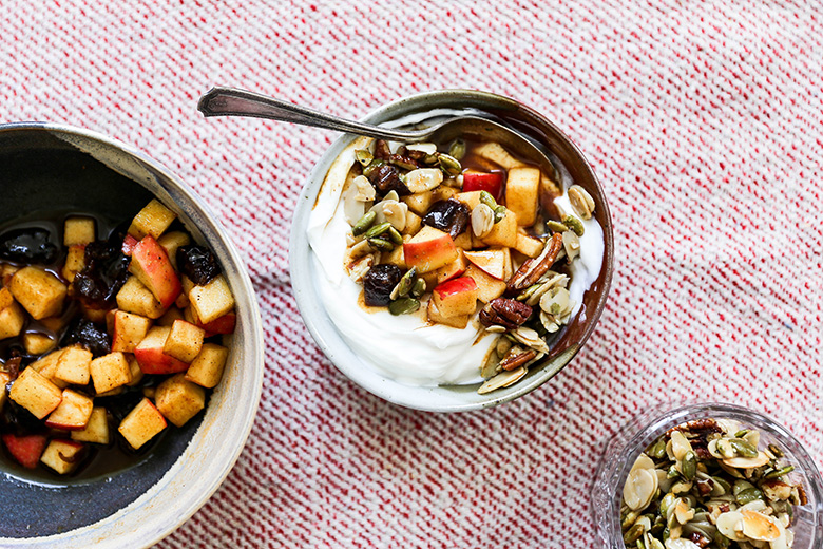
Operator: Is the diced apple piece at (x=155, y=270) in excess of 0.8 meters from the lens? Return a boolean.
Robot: False
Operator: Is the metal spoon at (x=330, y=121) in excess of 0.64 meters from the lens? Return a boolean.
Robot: False
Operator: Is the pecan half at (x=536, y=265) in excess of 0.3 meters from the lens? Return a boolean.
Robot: True
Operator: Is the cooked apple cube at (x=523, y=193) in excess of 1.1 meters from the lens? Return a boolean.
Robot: False
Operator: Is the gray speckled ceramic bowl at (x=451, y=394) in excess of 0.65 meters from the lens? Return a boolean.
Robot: False
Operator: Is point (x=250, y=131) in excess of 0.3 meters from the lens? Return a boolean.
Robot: True
